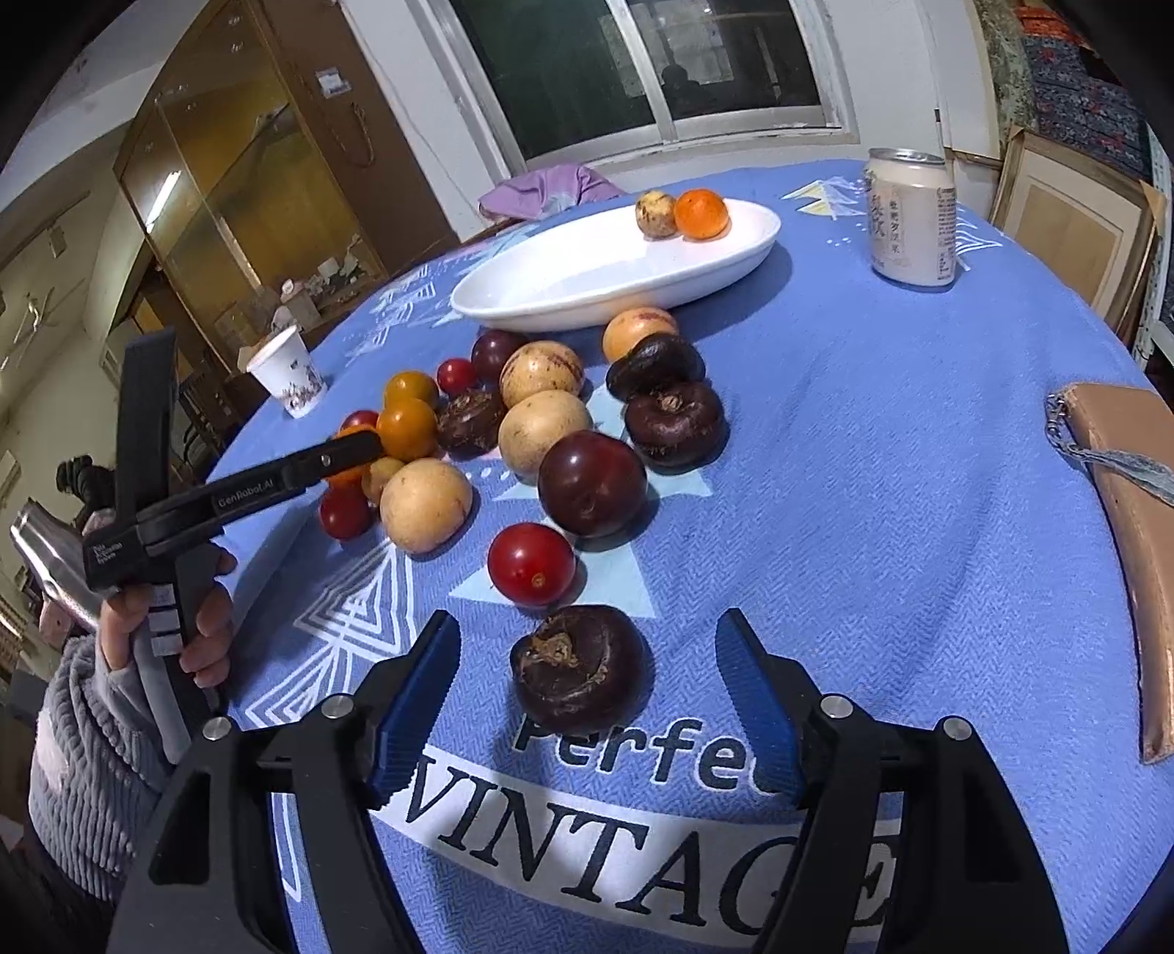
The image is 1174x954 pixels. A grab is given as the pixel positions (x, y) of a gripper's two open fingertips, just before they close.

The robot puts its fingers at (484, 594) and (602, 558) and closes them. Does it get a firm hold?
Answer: Yes

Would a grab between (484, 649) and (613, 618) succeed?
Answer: No

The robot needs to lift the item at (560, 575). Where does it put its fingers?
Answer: [[482, 586], [605, 564]]

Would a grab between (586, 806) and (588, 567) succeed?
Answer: No

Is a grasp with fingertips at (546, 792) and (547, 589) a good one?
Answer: No

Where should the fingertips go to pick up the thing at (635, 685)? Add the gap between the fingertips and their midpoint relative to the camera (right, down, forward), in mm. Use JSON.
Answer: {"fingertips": [[514, 746], [657, 602]], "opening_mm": 65, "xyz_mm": [-1, 54, 132]}

